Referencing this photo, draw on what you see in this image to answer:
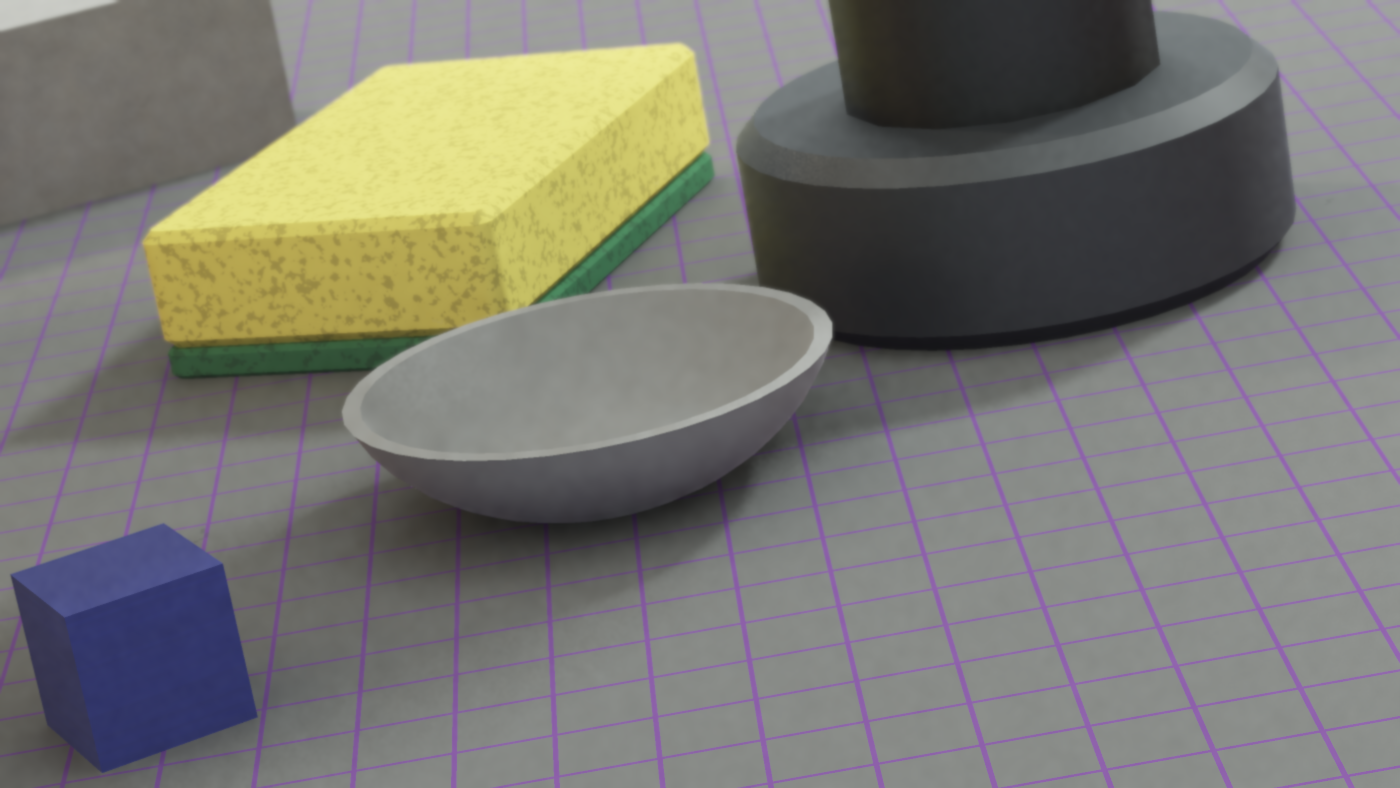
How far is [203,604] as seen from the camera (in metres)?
0.556

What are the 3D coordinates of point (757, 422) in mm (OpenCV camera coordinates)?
(9, 4, 603)

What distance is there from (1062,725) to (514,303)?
21.3cm

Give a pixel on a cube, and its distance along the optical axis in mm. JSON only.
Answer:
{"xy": [134, 646], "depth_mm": 552}

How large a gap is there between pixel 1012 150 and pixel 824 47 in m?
0.237

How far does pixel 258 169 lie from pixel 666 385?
0.130m

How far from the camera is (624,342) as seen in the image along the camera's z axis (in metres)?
0.661

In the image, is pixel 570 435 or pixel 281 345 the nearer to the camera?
pixel 570 435

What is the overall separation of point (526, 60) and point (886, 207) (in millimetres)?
159

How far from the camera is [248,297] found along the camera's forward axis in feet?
2.343

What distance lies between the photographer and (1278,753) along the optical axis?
0.494m

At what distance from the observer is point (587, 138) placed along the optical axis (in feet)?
2.412

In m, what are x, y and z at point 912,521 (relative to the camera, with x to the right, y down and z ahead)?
(0.033, 0.020, 0.593)

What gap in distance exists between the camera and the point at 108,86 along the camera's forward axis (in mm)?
861

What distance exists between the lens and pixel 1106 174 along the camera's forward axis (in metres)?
0.651

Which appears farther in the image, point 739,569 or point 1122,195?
point 1122,195

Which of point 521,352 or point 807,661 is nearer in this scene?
point 807,661

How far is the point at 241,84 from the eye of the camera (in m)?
0.873
